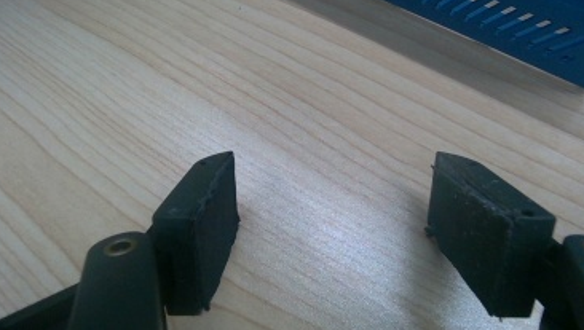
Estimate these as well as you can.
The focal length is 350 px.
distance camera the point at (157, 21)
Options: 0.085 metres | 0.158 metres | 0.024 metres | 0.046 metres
0.158 metres
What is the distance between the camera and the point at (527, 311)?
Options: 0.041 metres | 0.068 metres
0.068 metres
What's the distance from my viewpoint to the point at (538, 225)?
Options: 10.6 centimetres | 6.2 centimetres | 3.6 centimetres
6.2 centimetres
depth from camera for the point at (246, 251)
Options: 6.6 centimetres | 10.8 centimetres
10.8 centimetres
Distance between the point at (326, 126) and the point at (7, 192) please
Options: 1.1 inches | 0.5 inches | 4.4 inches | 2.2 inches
4.4 inches
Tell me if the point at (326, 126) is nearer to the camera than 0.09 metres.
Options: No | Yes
No
